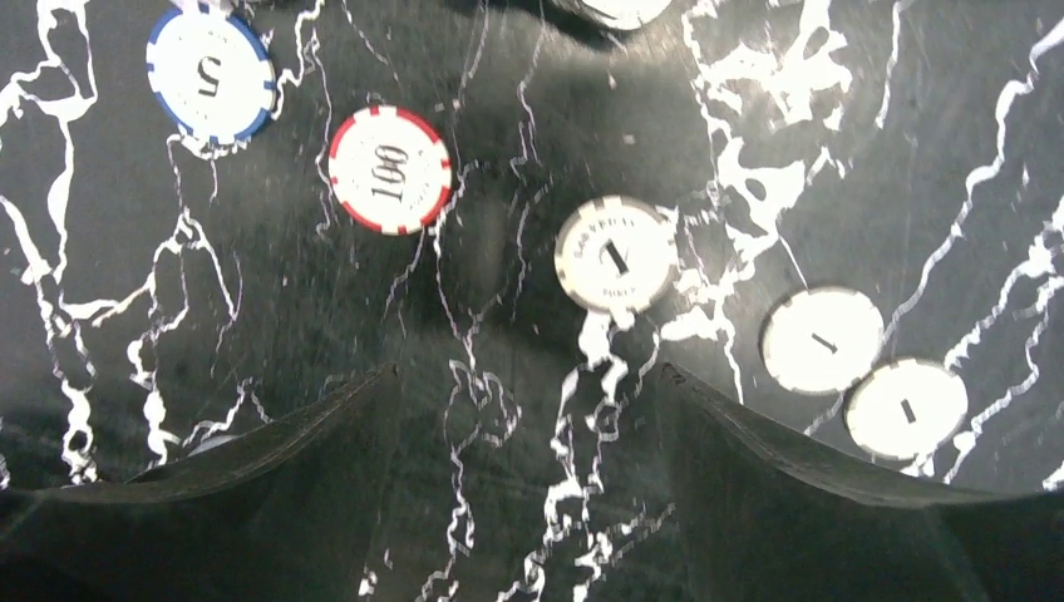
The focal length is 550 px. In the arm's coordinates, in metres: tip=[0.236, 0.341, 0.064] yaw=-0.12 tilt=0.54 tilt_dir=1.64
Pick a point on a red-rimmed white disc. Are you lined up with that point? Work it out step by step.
Red-rimmed white disc: pixel (389, 159)
Going straight down, the gripper lands at: (540, 316)
Gap right in the picture: about -0.048 m
Gap up in the picture: about 0.054 m
Picture right, in the arm's axes = (cos(yaw), sin(yaw)) = (cos(-0.12), sin(-0.12)) = (0.993, -0.120)
Picture up, in the arm's axes = (-sin(yaw), cos(yaw)) = (0.120, 0.993)
Move = gap right * picture right + gap up * picture up = -0.048 * (0.993, -0.120) + 0.054 * (0.120, 0.993) = (-0.041, 0.059) m
New position = tip + move = (0.236, 0.341) + (-0.041, 0.059) = (0.195, 0.400) m
Length of the move = sqrt((-0.041)^2 + 0.059^2) = 0.072 m
Lined up (within 0.02 m)? 0.072 >= 0.02, so no
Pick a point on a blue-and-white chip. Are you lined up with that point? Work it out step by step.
Blue-and-white chip: pixel (212, 78)
Going straight down, the gripper lands at: (540, 316)
Gap right in the picture: about -0.102 m
Gap up in the picture: about 0.078 m
Picture right, in the arm's axes = (cos(yaw), sin(yaw)) = (cos(-0.12), sin(-0.12)) = (0.993, -0.120)
Picture up, in the arm's axes = (-sin(yaw), cos(yaw)) = (0.120, 0.993)
Move = gap right * picture right + gap up * picture up = -0.102 * (0.993, -0.120) + 0.078 * (0.120, 0.993) = (-0.092, 0.090) m
New position = tip + move = (0.236, 0.341) + (-0.092, 0.090) = (0.144, 0.431) m
Length of the move = sqrt((-0.092)^2 + 0.090^2) = 0.129 m
Lined up (within 0.02 m)? 0.129 >= 0.02, so no
